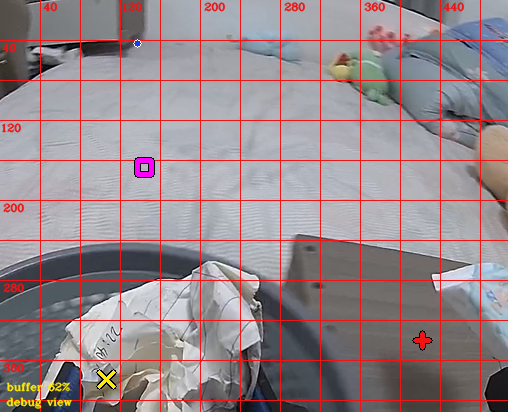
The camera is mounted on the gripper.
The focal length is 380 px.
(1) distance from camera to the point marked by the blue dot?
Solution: ~1522 mm
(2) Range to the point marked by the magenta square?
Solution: ~583 mm
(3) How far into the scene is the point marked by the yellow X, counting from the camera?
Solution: ~96 mm
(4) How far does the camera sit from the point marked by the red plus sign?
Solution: ~256 mm
